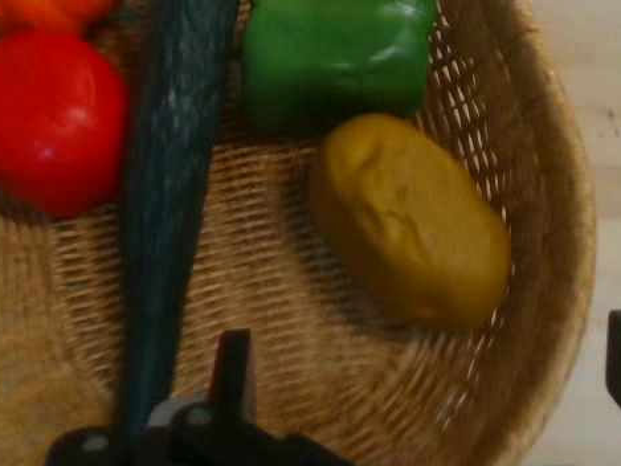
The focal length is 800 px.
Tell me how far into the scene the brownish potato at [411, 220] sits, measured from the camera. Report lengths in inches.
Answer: About 11.7 in.
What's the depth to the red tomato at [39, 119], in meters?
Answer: Estimated at 0.316 m.
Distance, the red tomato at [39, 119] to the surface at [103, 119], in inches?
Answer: roughly 1.0 in
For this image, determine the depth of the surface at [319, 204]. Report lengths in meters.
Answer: It's 0.318 m away.
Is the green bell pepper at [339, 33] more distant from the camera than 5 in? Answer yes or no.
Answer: yes
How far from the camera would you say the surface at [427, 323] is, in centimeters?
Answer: Its depth is about 31.7 cm.
